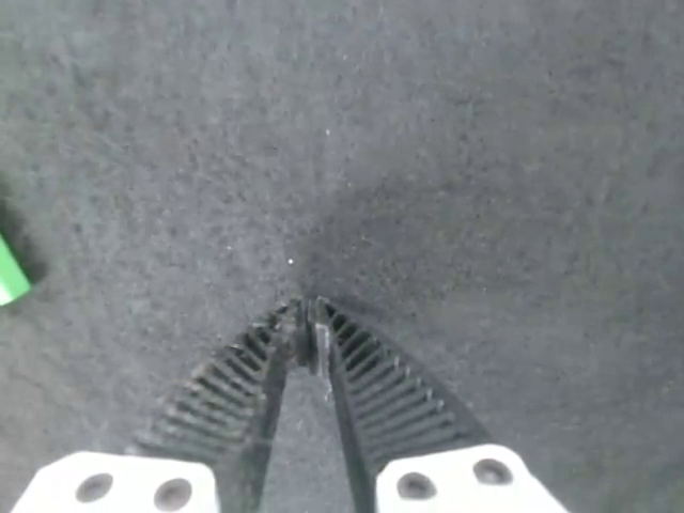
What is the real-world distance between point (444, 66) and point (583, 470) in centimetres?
12.1

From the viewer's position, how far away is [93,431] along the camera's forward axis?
0.138 metres

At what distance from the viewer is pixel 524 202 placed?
120mm

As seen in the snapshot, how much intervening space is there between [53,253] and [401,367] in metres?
0.090

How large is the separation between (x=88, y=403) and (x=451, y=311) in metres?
0.103

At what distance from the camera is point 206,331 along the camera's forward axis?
5.08 inches

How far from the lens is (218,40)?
10.9 centimetres

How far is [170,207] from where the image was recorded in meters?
0.120

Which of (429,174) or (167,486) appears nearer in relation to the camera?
(167,486)

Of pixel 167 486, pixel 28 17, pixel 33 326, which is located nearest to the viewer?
pixel 167 486

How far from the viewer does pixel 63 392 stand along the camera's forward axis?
13.4 cm

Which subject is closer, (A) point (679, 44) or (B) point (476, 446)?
(B) point (476, 446)

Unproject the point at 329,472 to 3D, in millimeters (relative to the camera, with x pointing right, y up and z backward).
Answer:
(-2, -66, -143)

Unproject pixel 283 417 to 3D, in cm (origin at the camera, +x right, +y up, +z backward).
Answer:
(-1.5, -4.8, -13.7)

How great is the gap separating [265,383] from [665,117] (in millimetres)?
109

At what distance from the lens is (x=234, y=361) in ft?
0.326

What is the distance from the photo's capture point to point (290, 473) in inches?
5.63

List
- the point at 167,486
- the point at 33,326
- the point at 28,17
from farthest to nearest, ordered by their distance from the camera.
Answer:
the point at 33,326, the point at 28,17, the point at 167,486

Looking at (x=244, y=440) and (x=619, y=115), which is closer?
(x=244, y=440)

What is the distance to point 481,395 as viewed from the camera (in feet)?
0.444

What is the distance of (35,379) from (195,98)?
3.48 inches

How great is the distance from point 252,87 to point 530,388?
0.108 meters

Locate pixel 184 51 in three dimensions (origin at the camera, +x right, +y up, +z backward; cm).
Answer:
(-3.4, 4.4, -10.9)
